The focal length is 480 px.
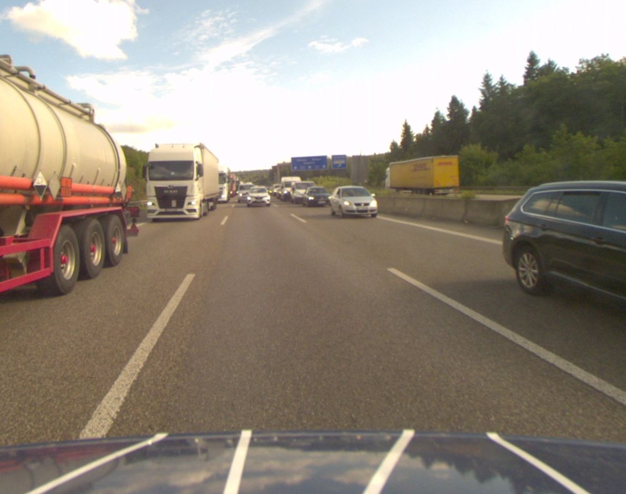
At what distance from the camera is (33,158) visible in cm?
605

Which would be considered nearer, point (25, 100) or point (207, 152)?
point (25, 100)

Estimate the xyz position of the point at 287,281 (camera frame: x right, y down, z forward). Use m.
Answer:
(-0.51, 0.58, 8.48)

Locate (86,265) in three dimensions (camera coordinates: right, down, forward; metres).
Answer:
(-3.82, 0.32, 7.62)

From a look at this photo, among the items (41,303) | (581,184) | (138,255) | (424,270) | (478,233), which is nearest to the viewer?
(41,303)

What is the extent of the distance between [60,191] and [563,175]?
160 ft

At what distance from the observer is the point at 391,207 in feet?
85.0

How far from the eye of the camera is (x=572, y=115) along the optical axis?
3236 inches

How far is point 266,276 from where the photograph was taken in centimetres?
903

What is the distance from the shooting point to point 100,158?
897 cm

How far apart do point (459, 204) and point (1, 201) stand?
16663mm

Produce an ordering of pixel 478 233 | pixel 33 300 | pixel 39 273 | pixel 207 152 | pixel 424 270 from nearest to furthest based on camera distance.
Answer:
pixel 39 273
pixel 33 300
pixel 424 270
pixel 478 233
pixel 207 152

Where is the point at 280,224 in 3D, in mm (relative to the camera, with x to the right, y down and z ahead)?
(-1518, -977, 20334)

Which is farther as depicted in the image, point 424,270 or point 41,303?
point 424,270

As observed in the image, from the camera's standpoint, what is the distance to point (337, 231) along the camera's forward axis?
17194mm

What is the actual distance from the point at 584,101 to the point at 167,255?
282 ft

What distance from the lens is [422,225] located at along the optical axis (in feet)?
60.3

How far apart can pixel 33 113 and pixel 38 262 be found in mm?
2409

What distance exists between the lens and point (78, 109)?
979cm

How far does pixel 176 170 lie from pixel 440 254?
54.2 ft

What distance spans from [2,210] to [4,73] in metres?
2.11

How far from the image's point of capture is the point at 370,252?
466 inches

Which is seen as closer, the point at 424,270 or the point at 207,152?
the point at 424,270
